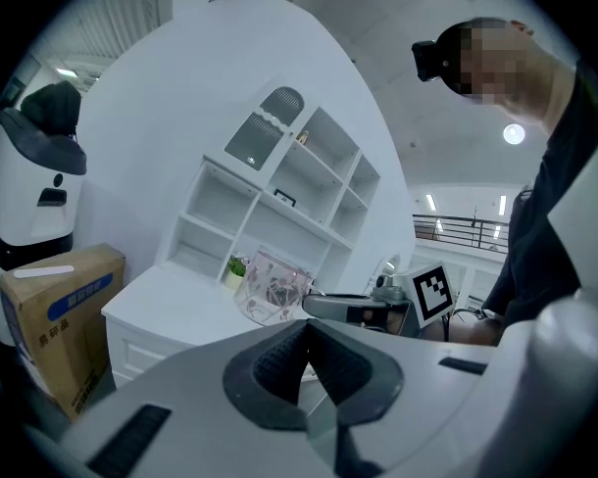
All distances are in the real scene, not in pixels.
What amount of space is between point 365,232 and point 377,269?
2.640 feet

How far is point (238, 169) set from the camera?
0.580m

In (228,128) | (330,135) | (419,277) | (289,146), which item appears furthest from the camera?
(330,135)

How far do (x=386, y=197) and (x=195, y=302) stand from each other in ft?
5.914

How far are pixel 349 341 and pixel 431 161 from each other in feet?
19.850

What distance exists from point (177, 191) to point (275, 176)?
0.567 m

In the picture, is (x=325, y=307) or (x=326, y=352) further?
(x=325, y=307)

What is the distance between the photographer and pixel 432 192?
13.943 feet

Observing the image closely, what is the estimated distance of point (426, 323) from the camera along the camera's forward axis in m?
0.120

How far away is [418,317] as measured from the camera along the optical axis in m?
0.123

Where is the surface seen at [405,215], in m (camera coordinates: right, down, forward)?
(1.438, -0.322, 1.735)

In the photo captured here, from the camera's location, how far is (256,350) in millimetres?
62

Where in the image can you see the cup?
(273, 286)

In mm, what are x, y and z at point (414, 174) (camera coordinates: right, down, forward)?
(4179, -2385, 4341)

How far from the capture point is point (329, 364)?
7.4 centimetres

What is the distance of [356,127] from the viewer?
1059 mm

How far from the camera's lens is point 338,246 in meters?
1.104

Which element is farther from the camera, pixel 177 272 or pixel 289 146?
pixel 289 146
